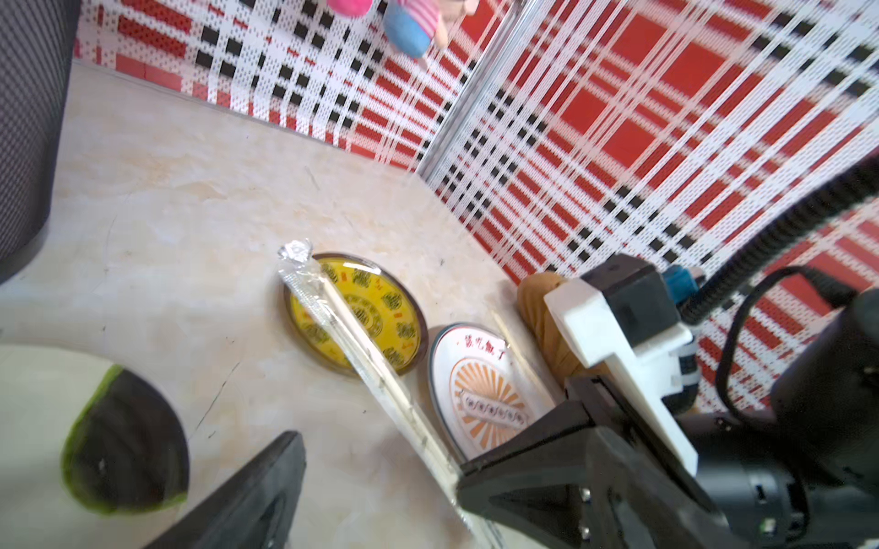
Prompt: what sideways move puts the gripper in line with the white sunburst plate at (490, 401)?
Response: right by 5.1 cm

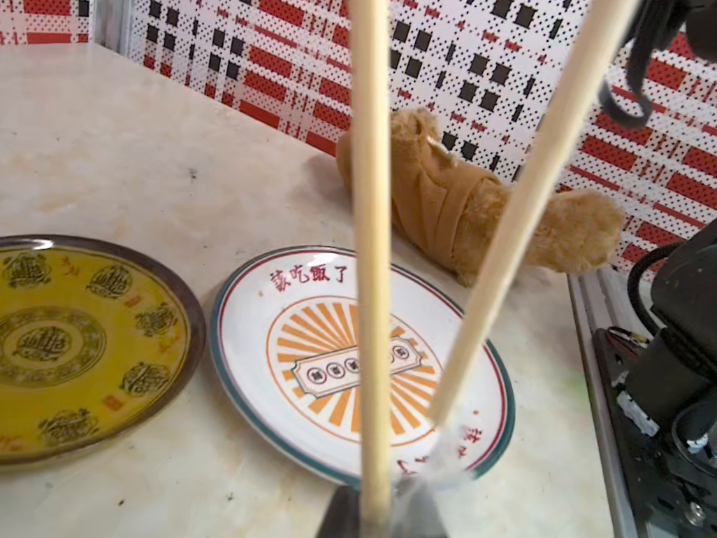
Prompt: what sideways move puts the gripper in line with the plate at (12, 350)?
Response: left by 18.1 cm

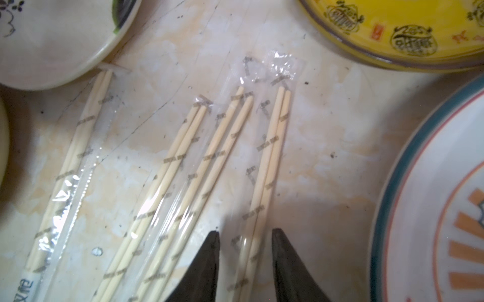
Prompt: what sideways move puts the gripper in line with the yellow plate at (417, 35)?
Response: right by 10.2 cm

